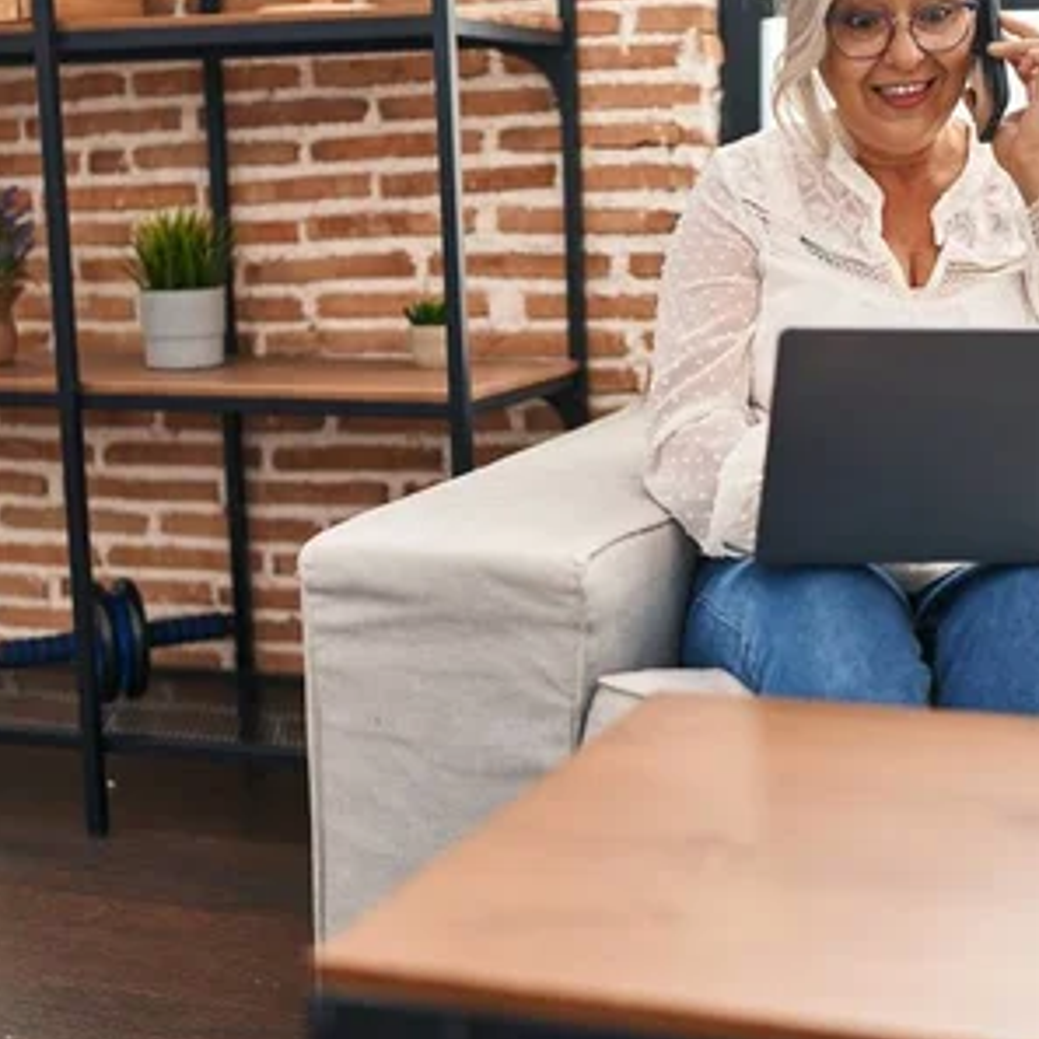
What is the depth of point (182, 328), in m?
2.711
